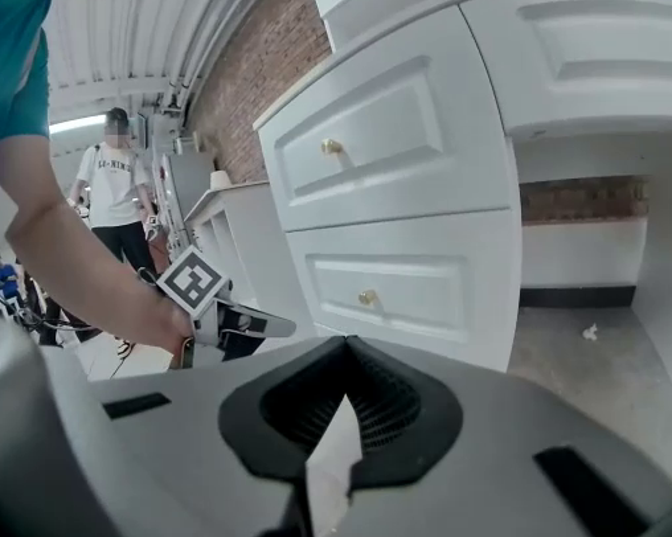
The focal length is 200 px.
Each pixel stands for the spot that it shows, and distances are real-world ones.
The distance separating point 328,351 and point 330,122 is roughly 28.1 cm.
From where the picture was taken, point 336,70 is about 18.9 cm away.
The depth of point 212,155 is 193.3 cm.
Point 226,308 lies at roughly 25.1 cm from the camera.
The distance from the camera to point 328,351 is 9.0 cm.
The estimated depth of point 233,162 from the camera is 178.0 cm.
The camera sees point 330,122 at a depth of 23.4 cm.
